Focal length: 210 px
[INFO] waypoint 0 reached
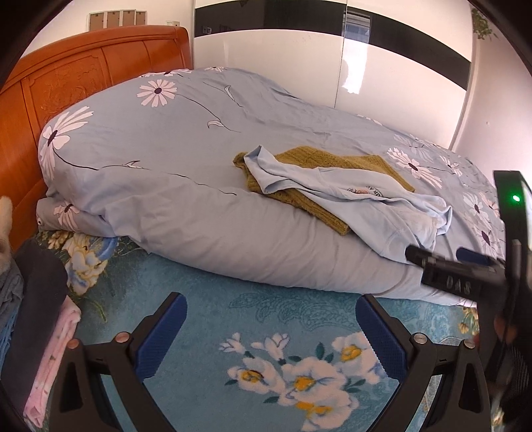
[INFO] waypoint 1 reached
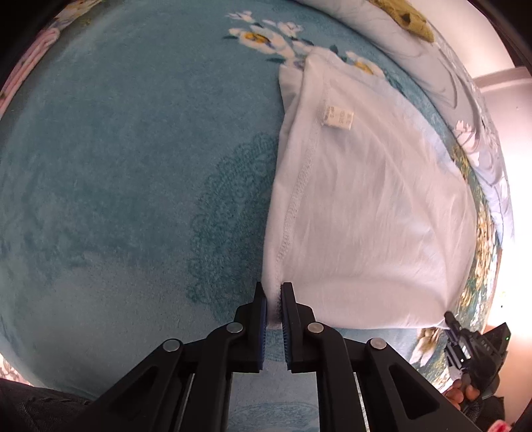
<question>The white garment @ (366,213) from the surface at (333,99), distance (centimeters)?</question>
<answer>10.3 cm</answer>
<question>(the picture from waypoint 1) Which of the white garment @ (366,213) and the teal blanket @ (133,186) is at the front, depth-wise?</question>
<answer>the teal blanket</answer>
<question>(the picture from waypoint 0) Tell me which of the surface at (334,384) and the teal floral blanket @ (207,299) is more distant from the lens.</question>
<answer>the teal floral blanket @ (207,299)</answer>
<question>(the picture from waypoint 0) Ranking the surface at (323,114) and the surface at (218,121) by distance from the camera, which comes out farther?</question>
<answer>the surface at (323,114)</answer>
